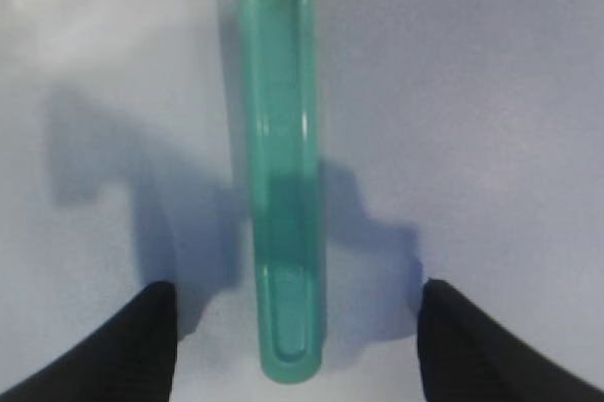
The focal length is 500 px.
If the end effector should aim straight at the green utility knife seen at x=275, y=17, what in-plane move is needed?
Answer: left 5 millimeters / up 71 millimeters
What is the distance between the camera and the green utility knife seen at x=275, y=17?
Answer: 96 millimeters
